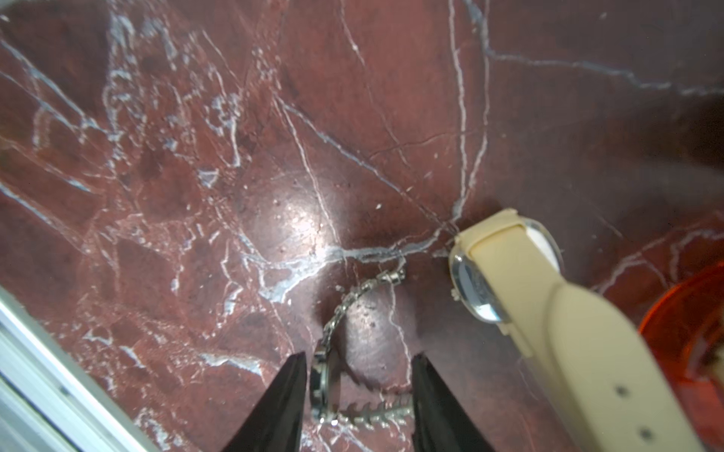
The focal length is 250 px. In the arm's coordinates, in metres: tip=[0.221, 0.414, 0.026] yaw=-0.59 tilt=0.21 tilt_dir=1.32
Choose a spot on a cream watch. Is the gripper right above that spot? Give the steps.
Cream watch: at (509, 274)
Spot straight below the gripper: (359, 336)
Error right in the picture ≈ 0.041 m
Error up in the picture ≈ 0.043 m
Picture right, in the arm's axes = (cos(yaw), sin(yaw)) = (cos(-0.59), sin(-0.59)) = (0.831, -0.556)
Picture up, in the arm's axes = (-sin(yaw), cos(yaw)) = (0.556, 0.831)
Move = error right × picture right + error up × picture up = 0.041 × (0.831, -0.556) + 0.043 × (0.556, 0.831) = (0.058, 0.013) m
New position = tip + move = (0.221, 0.414) + (0.058, 0.013) = (0.279, 0.427) m
Distance to move = √(0.058² + 0.013²) = 0.059 m
Lined up (within 0.02 m)? 0.059 ≥ 0.02, so no
